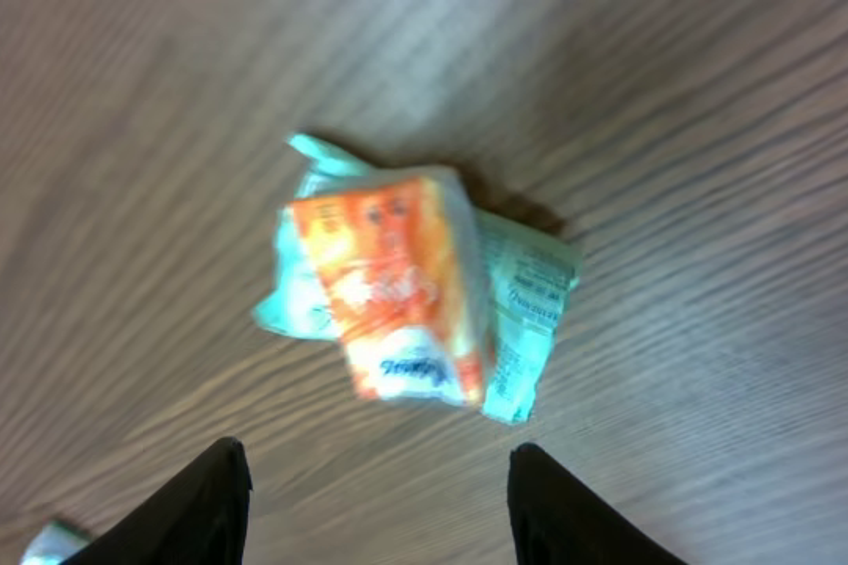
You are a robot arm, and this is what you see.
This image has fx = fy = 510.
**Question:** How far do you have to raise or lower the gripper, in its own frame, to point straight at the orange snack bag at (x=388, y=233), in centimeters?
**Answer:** 2.1 centimeters up.

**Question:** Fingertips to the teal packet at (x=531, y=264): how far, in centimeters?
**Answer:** 9.3 centimeters.

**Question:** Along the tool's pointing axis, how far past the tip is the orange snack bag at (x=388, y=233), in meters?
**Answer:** 0.073 meters.

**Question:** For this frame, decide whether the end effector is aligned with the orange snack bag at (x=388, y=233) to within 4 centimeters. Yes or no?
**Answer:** Yes.

